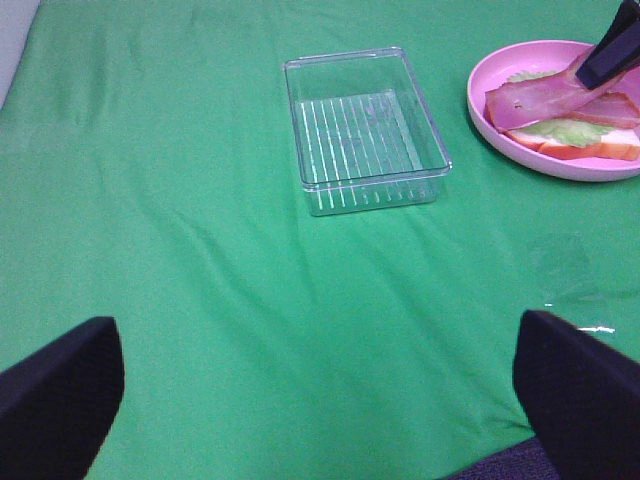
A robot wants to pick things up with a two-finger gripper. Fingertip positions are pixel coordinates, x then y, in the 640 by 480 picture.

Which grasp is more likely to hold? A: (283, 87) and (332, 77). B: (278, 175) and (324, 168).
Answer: B

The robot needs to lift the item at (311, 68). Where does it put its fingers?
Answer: [[395, 133], [459, 159]]

